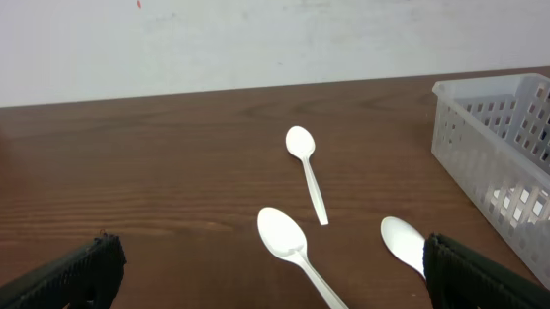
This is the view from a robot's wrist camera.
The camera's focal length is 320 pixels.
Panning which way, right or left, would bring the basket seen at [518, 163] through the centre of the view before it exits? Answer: right
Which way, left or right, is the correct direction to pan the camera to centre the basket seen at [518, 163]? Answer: right
